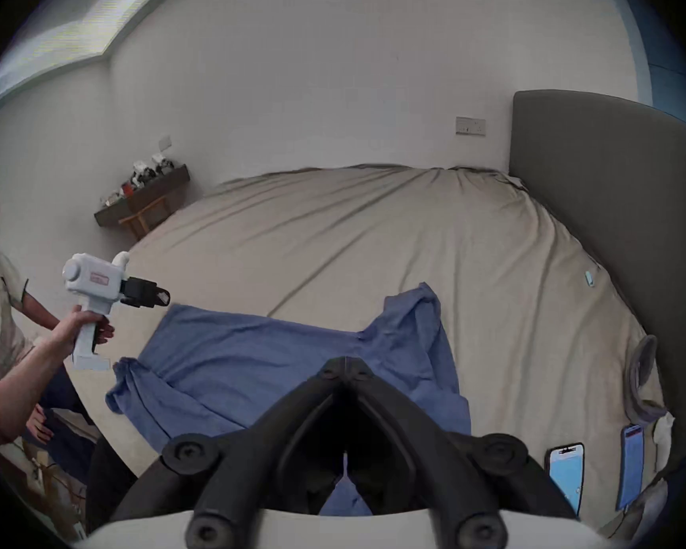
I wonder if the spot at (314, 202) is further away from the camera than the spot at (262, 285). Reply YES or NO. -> YES
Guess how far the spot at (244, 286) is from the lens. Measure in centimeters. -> around 50.5 centimeters
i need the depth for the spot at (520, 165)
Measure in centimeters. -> around 82.1 centimeters
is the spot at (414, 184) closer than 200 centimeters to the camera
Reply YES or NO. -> YES
